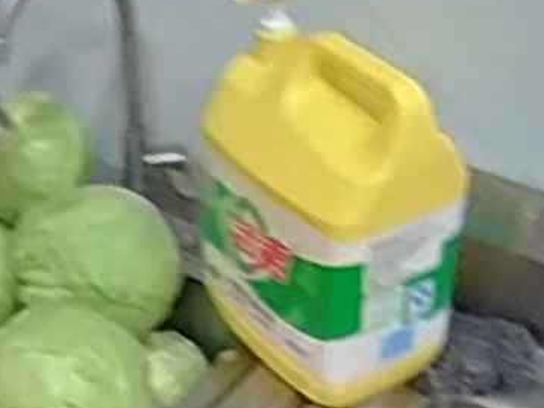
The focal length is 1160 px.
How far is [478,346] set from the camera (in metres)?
0.986

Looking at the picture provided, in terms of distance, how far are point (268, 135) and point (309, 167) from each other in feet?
0.161

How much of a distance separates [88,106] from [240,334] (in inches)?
13.26

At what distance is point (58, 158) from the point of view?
1.105m

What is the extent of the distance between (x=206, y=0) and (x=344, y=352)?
15.16 inches

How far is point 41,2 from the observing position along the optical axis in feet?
3.674

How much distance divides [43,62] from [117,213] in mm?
237

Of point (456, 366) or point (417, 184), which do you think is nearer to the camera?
point (417, 184)

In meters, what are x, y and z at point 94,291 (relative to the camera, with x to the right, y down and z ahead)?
(-0.154, 0.076, 1.003)

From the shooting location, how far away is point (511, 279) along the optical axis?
985mm

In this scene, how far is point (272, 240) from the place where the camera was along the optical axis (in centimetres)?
87.9

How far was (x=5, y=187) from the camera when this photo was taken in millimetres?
1085

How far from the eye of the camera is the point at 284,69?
2.879 feet

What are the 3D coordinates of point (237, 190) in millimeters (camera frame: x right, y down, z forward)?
(-27, -10, 894)

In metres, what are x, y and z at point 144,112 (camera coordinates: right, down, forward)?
(-0.125, -0.088, 1.142)

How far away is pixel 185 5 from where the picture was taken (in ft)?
3.601

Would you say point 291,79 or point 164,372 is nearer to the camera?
point 291,79

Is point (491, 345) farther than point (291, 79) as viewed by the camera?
Yes

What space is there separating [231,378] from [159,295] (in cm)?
10.9

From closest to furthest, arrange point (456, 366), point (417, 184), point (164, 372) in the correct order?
point (417, 184) → point (456, 366) → point (164, 372)

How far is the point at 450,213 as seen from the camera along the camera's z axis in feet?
2.845

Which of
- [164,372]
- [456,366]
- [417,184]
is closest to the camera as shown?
[417,184]

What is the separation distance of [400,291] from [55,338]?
26.5 cm
